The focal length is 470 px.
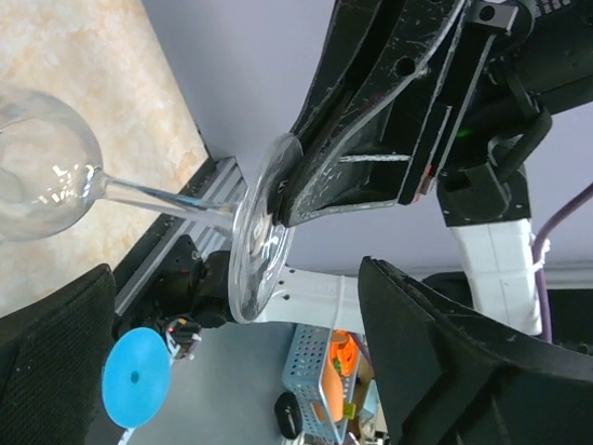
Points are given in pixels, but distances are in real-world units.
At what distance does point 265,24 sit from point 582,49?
1.723ft

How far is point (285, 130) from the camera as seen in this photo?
2.623 ft

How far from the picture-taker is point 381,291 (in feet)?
0.426

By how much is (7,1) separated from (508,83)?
476 mm

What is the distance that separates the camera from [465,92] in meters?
0.221

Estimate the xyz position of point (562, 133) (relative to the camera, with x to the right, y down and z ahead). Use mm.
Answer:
(363, -123, 681)

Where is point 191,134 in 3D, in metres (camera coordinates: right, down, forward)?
(-0.171, -0.142, 0.739)

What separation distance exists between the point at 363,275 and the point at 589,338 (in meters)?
0.921

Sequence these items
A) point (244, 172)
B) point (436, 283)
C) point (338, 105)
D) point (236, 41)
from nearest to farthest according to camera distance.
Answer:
point (338, 105) < point (436, 283) < point (236, 41) < point (244, 172)

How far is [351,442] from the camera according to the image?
40.95 inches

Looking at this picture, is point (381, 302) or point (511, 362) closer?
point (511, 362)

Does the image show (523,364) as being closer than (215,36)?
Yes

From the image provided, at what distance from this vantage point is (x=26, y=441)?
80mm

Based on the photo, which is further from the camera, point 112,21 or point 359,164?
point 112,21

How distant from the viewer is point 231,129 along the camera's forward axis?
32.36 inches

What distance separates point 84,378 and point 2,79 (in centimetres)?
44.3

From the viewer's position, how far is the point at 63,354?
0.319ft

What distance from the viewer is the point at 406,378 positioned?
0.112 m

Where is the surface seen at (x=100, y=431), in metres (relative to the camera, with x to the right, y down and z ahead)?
(-0.222, 0.237, 0.510)

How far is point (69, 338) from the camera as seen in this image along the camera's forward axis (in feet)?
0.331

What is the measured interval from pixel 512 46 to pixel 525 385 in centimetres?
23.7

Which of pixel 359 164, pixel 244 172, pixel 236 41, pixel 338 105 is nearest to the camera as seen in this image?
pixel 338 105

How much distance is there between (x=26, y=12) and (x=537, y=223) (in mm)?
774
